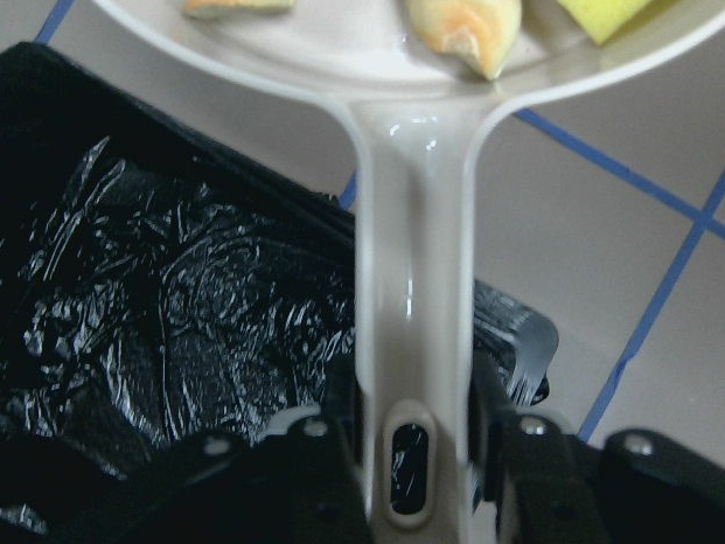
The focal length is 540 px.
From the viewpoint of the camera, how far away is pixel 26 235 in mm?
356

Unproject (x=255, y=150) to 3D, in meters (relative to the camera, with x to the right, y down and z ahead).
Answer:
(-0.078, -0.089, 0.396)

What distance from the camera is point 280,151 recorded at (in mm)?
397

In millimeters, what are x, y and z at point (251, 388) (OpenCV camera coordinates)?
(-73, 77, 356)

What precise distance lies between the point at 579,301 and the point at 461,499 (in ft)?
0.968

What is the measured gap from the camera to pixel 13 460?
34.6cm

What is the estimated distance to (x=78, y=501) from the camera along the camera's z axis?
34.5cm

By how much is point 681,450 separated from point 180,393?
1.034 feet

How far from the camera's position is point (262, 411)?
0.355m

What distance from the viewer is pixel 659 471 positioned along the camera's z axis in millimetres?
95

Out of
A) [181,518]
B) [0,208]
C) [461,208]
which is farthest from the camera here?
[0,208]

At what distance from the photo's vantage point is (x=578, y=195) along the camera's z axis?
0.413 m

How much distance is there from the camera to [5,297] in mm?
352

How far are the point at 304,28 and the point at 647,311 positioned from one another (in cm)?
34.1

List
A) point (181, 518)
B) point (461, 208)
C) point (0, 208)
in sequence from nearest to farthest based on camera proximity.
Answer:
point (181, 518), point (461, 208), point (0, 208)

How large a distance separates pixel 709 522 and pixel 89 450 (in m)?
0.358

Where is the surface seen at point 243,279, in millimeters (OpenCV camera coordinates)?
(-79, 5, 358)

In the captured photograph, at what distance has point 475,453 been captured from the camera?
13.2cm

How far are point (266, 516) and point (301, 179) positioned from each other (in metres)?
0.315

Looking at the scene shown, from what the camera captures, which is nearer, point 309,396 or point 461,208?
point 461,208

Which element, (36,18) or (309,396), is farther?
(36,18)

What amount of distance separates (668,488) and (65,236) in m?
0.371
